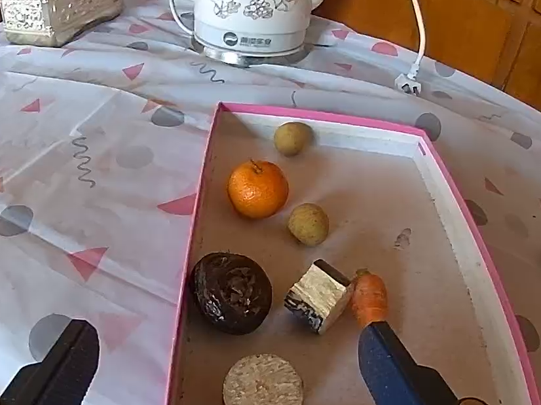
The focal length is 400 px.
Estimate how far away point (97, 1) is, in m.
0.53
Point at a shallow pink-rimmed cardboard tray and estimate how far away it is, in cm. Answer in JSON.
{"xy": [480, 244], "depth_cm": 23.2}
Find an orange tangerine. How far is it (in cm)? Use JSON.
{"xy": [257, 188], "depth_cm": 25.1}
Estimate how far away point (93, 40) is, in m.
0.51
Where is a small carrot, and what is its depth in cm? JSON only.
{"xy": [370, 298], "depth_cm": 20.8}
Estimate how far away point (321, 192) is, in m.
0.30
